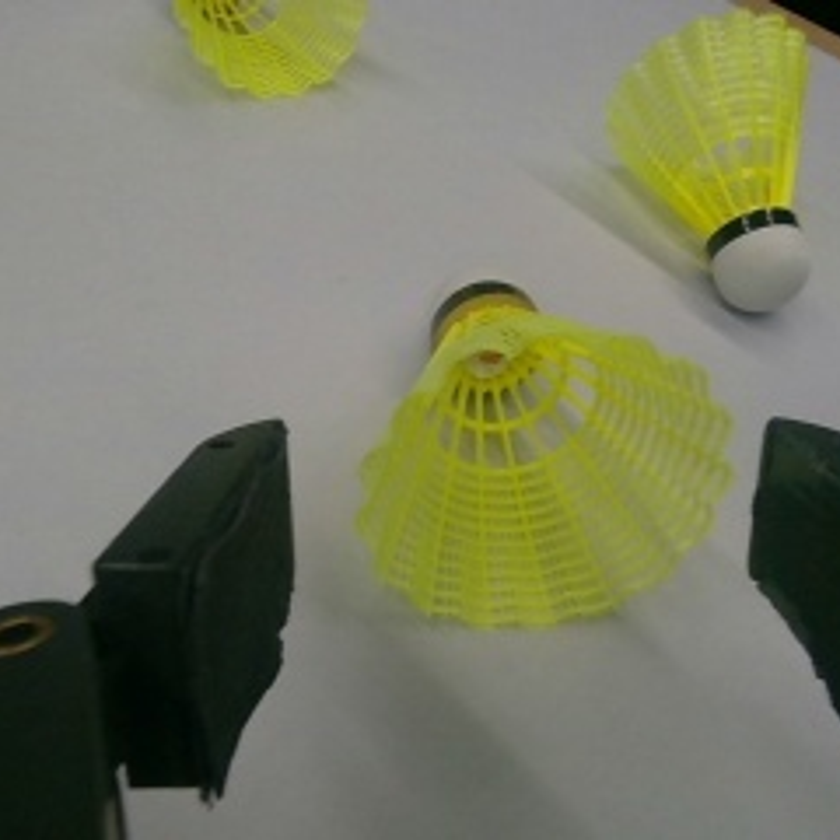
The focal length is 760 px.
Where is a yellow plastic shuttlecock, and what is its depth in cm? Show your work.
Location: (708, 96)
Endpoints: (624, 161), (796, 161)
Apparent size = 796 - 624 = 172 px
Actual size ≈ 5.1 cm
Depth = focal length · actual size / apparent size = 760 · 5.1 / 172 = 22.5 cm
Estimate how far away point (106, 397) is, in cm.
16.6
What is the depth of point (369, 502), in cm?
12.7
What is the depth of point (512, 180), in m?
0.250
